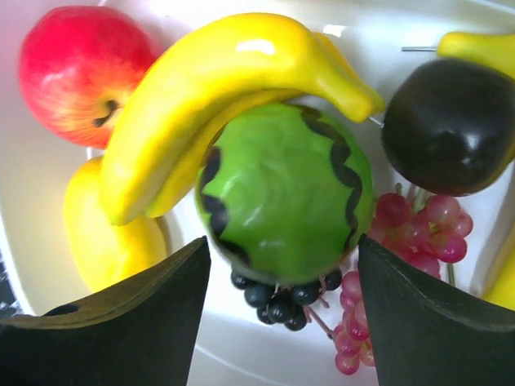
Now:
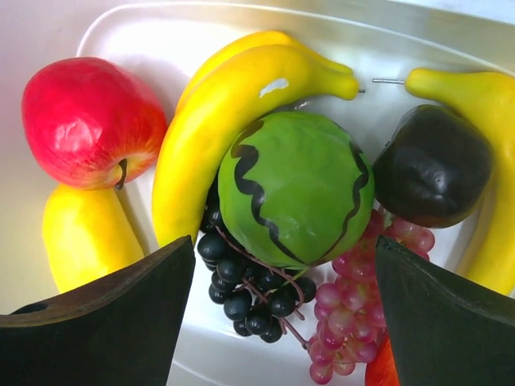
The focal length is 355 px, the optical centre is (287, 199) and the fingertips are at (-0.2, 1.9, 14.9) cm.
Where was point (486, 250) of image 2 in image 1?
out of view
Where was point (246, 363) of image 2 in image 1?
[271, 350]
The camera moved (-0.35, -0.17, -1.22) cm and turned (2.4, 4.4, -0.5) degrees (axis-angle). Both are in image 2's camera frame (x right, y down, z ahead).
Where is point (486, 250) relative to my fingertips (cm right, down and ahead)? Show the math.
Same point in image 1: out of view, so can't triangulate
Depth by eye ≈ 20.2 cm
Right of the camera = (x - centre x) · depth / focal length = (486 - 287) · 20.2 / 355 = 11.3 cm
Down from the camera = (y - centre y) · depth / focal length = (250 - 199) · 20.2 / 355 = 2.9 cm
Offset = (right, down, depth) - fingertips = (11.3, 2.9, 20.2) - (-0.2, 1.9, 14.9) = (11.5, 1.0, 5.3) cm
Between the fingers? no
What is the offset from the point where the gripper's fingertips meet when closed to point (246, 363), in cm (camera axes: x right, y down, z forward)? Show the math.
Same point in image 1: (271, 350)
Lens distortion: small
Without the rotation = (271, 350) rotated by (-2.4, -4.4, 0.5) degrees = (242, 369)
Parallax in y = 369 - 363 = 6 px, too small to triangulate
Depth by eye ≈ 28.7 cm
Right of the camera = (x - centre x) · depth / focal length = (246 - 287) · 28.7 / 355 = -3.3 cm
Down from the camera = (y - centre y) · depth / focal length = (363 - 199) · 28.7 / 355 = 13.3 cm
Offset = (right, down, depth) - fingertips = (-3.3, 13.3, 28.7) - (-0.2, 1.9, 14.9) = (-3.1, 11.4, 13.8) cm
Between the fingers? no
